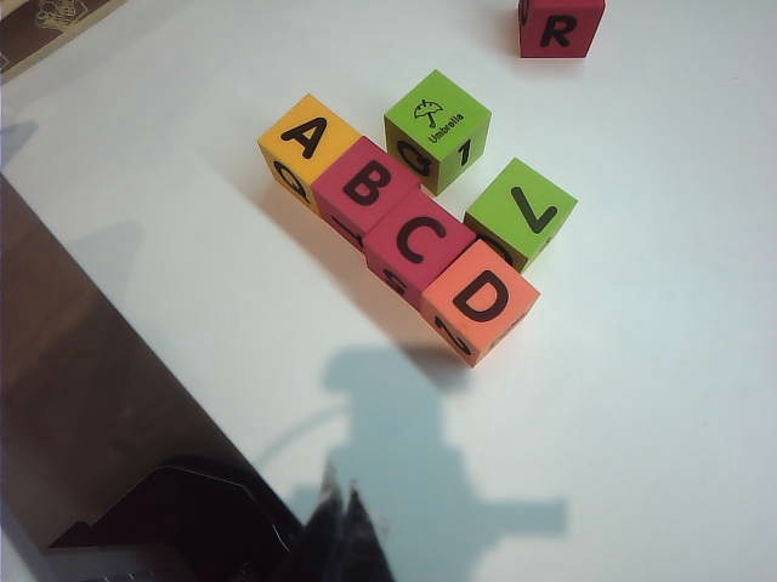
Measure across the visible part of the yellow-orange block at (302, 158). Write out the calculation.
Physical span ≈ 6.2 cm
Edges: (282, 183), (338, 116)
Span in the image = √((338 - 282)² + (183 - 116)²) = 87 px
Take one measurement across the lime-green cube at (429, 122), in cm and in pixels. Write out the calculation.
Physical span ≈ 6.6 cm
Edges: (404, 97), (470, 163)
Span in the image = √((470 - 404)² + (163 - 97)²) = 93 px
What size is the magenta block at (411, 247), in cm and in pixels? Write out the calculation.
Physical span ≈ 6.0 cm
Edges: (385, 281), (443, 209)
Span in the image = √((443 - 385)² + (281 - 209)²) = 92 px
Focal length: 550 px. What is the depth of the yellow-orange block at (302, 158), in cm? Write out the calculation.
Distance from the camera = focal length × physical span / span in the image = 550 × 6.2 / 87 = 39.2 cm
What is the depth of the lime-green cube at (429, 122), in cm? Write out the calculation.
Distance from the camera = focal length × physical span / span in the image = 550 × 6.6 / 93 = 39.0 cm
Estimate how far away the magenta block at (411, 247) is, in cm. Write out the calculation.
Distance from the camera = focal length × physical span / span in the image = 550 × 6.0 / 92 = 35.9 cm
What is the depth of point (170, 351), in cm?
37.4
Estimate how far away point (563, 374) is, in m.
0.361
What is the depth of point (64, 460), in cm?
110.7
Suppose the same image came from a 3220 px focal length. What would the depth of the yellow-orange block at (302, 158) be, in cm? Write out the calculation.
Distance from the camera = focal length × physical span / span in the image = 3220 × 6.2 / 87 = 229.5 cm
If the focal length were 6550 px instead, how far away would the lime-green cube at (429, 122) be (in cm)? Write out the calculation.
Distance from the camera = focal length × physical span / span in the image = 6550 × 6.6 / 93 = 464.8 cm
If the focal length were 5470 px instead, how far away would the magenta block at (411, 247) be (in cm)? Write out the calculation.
Distance from the camera = focal length × physical span / span in the image = 5470 × 6.0 / 92 = 356.7 cm
